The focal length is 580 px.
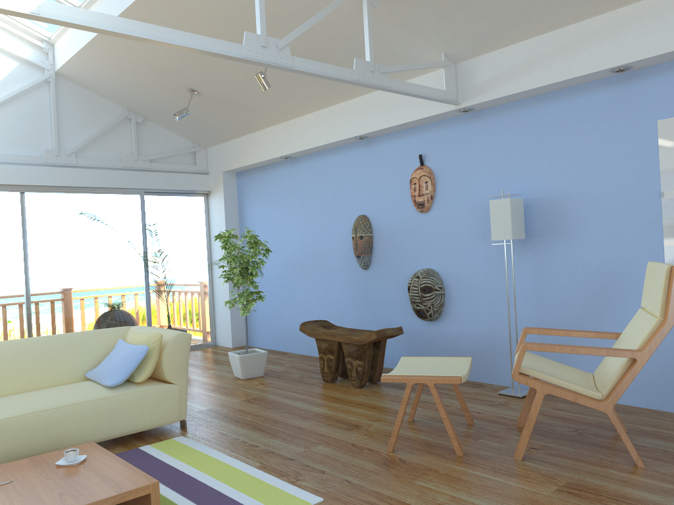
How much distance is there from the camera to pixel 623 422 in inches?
140

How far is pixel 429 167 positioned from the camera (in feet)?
16.6

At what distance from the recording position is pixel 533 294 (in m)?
4.38

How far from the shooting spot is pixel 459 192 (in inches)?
191

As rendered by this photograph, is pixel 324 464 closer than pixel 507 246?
Yes

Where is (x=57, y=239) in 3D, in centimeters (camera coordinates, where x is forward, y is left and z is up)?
(632, 303, 14)

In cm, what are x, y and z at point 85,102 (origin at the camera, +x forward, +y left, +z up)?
(659, 284, 169)

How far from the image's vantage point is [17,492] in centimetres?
241

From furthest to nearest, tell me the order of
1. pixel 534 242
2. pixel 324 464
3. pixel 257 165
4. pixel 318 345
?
1. pixel 257 165
2. pixel 318 345
3. pixel 534 242
4. pixel 324 464

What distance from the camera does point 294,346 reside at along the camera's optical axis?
6.64 metres

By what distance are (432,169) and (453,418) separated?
2.18 m

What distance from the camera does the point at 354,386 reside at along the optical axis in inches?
190

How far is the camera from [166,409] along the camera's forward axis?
3767 millimetres

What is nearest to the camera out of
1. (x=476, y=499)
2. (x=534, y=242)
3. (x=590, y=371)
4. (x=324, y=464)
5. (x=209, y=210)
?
(x=476, y=499)

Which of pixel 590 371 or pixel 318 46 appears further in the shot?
pixel 318 46

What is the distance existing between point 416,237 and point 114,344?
2.65m

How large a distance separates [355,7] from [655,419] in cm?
338

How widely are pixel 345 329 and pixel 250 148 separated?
8.82ft

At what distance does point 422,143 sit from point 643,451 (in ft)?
9.84

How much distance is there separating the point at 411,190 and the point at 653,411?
254 centimetres

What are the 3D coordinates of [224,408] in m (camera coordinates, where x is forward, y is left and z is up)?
(4.40, 0.85, -1.17)

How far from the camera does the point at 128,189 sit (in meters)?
6.82

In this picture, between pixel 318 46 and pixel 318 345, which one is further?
pixel 318 345
